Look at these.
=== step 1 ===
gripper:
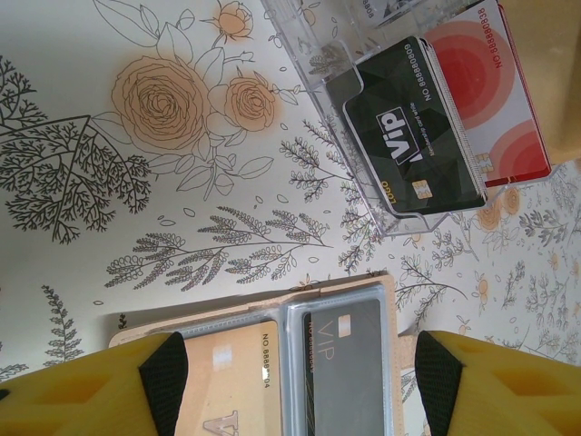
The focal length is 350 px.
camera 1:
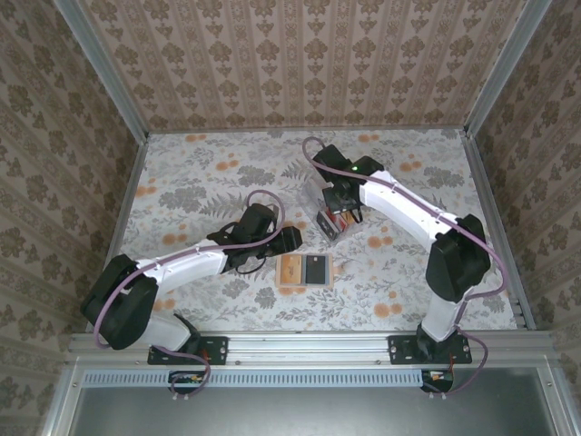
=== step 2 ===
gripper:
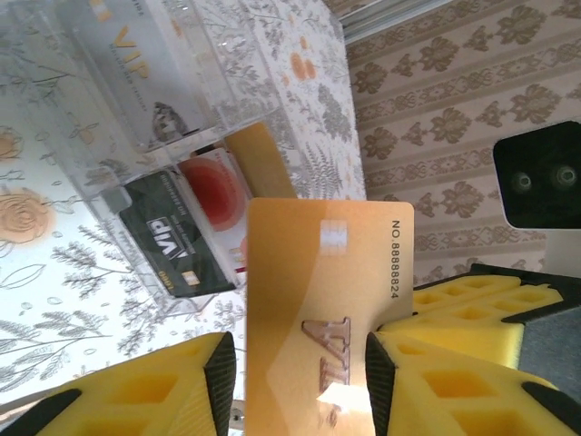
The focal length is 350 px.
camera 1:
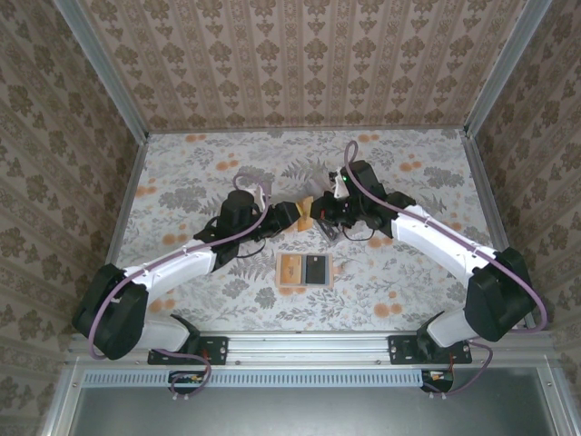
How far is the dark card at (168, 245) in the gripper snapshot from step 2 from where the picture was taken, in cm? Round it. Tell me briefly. 23 cm.
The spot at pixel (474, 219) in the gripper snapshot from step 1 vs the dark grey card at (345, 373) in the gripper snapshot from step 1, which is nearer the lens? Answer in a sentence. The dark grey card at (345, 373) in the gripper snapshot from step 1 is closest.
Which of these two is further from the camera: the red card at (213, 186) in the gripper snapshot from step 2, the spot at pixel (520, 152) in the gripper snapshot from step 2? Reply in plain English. Farther: the red card at (213, 186) in the gripper snapshot from step 2
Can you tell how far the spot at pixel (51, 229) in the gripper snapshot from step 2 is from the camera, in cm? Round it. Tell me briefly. 20 cm, roughly.
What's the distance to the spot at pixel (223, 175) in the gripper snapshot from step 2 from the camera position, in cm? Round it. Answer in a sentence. It's roughly 23 cm from the lens.
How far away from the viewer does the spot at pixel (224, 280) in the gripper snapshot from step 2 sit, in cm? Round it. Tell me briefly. Close to 23 cm.
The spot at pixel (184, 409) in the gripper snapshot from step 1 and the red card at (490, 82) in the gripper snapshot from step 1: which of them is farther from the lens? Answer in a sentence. The red card at (490, 82) in the gripper snapshot from step 1 is the farther one.
